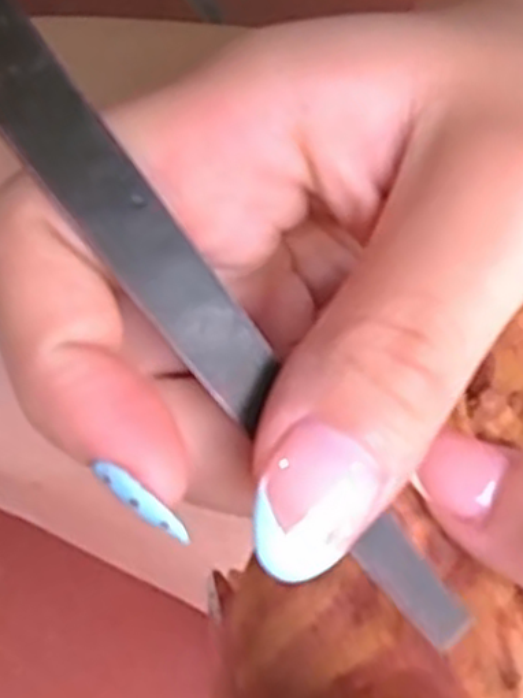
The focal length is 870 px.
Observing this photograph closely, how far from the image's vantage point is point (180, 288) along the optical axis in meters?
0.127

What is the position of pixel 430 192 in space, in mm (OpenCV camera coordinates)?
(23, -22, 124)

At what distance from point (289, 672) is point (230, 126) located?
0.080 meters

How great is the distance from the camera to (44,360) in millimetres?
109

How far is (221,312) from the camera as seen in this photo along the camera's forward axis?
12.7 centimetres

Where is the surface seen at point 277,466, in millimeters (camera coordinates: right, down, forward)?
(1, 14, 113)

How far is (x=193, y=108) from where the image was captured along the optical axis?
4.70 inches

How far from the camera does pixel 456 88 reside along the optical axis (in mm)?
129

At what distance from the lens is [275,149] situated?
4.87 inches

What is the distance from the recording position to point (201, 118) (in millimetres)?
119

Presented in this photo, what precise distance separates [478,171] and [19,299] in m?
0.065

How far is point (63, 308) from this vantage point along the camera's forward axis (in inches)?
4.36

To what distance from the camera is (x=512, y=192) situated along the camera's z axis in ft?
0.401

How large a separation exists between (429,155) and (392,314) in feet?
0.085

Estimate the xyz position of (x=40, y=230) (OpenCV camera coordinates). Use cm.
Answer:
(-2.9, -1.6, 11.2)
